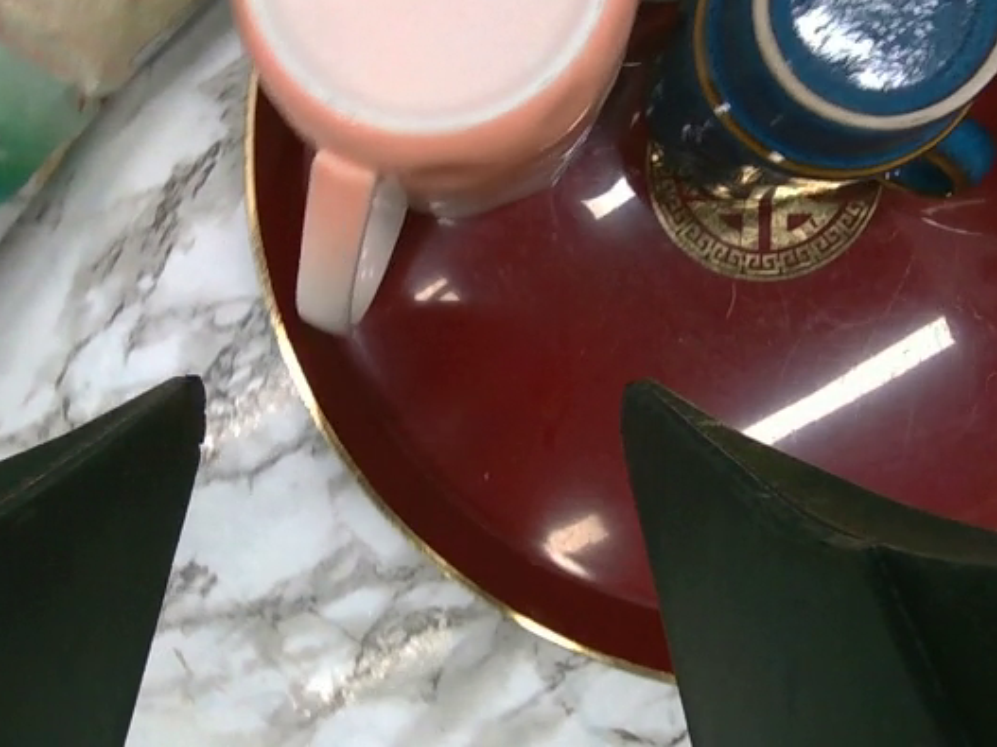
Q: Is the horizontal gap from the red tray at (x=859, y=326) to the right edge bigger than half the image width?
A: no
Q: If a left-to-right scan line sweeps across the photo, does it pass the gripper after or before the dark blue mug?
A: before
